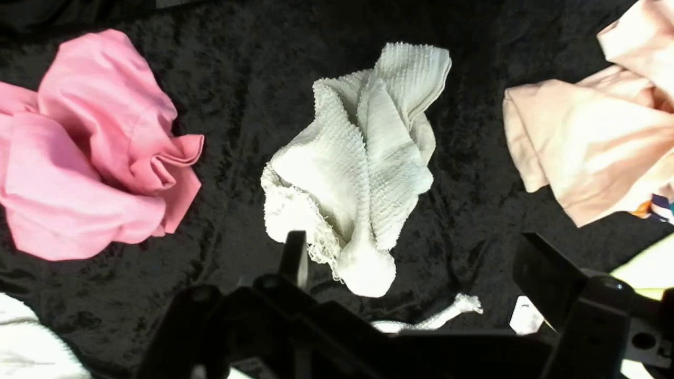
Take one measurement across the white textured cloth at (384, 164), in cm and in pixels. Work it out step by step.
True span ~ 12.3 cm
Opposite edges: (301, 132), (430, 183)
Span in pixels = sqrt((430 - 301)**2 + (183 - 132)**2) = 139 px
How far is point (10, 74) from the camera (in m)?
0.354
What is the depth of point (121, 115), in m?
0.339
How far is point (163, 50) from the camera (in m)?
0.348
